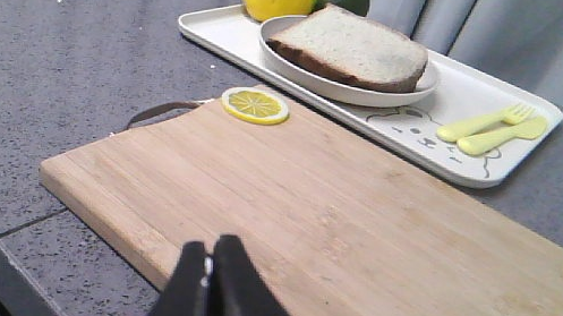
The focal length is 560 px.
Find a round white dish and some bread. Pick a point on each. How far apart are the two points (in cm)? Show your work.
Round white dish: pixel (330, 90), depth: about 52.7 cm
Bread: pixel (340, 45), depth: about 56.1 cm
Gap across the image: about 5.0 cm
Depth gap = 56.1 - 52.7 = 3.4 cm
Distance = sqrt(gap across the image^2 + depth gap^2) = sqrt(5.0^2 + 3.4^2) = 6.0 cm
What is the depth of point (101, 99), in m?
0.476
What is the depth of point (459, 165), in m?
0.485
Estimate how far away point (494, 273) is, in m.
0.346
